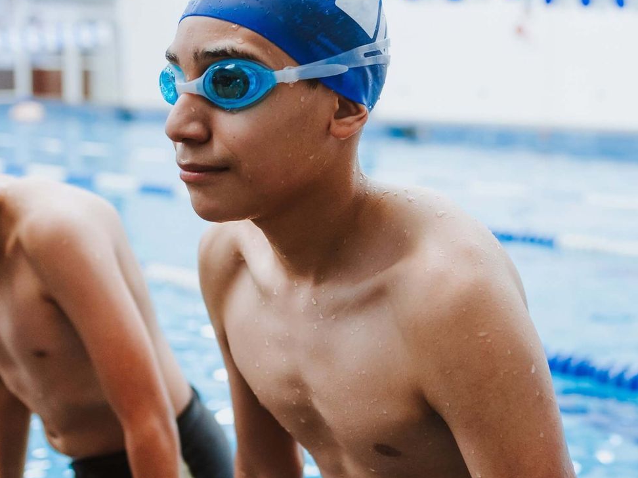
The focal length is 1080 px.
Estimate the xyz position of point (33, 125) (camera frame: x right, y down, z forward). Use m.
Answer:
(-5.37, -2.17, 21.06)

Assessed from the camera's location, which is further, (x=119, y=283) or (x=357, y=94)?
(x=119, y=283)

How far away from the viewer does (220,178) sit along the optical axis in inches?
49.5

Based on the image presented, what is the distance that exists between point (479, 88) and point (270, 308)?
1670 centimetres

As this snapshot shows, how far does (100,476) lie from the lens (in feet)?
8.10

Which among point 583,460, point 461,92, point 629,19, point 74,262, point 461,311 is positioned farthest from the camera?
point 461,92

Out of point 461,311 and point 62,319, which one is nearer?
point 461,311

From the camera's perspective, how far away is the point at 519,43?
16.8m

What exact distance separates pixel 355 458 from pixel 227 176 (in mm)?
430

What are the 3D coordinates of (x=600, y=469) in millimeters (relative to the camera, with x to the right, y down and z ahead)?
(1077, 885, 4101)

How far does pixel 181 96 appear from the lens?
1278 mm

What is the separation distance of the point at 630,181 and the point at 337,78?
10624 millimetres

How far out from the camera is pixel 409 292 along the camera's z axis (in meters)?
1.22

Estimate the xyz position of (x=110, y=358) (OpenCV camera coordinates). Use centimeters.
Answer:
(-35, 20, 190)

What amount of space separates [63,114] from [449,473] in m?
23.7

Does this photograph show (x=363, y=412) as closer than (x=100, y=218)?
Yes

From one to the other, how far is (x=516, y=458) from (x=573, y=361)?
407 cm

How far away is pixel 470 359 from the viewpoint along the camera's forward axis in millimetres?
1153

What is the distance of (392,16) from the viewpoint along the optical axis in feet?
64.5

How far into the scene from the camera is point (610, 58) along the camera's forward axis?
50.6ft

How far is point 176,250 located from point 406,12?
1144cm

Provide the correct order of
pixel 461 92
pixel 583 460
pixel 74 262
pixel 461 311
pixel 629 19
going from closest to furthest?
pixel 461 311 < pixel 74 262 < pixel 583 460 < pixel 629 19 < pixel 461 92

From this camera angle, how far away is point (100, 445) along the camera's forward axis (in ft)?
7.96
